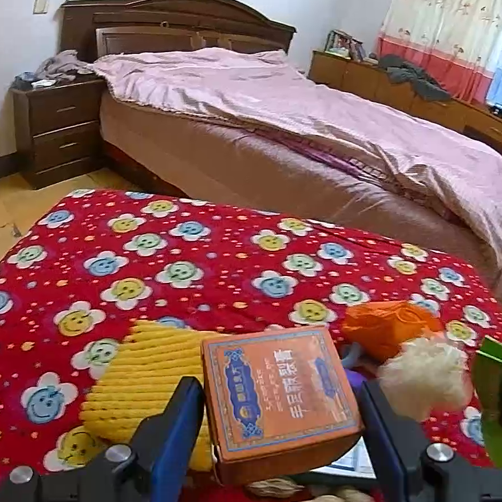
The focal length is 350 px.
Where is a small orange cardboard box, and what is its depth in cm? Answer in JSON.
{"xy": [280, 400], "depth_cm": 10.7}
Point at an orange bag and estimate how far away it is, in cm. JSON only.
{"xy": [381, 325], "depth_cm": 24.8}
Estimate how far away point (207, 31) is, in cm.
192.3
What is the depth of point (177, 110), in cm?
120.1
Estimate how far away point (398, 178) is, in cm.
90.5
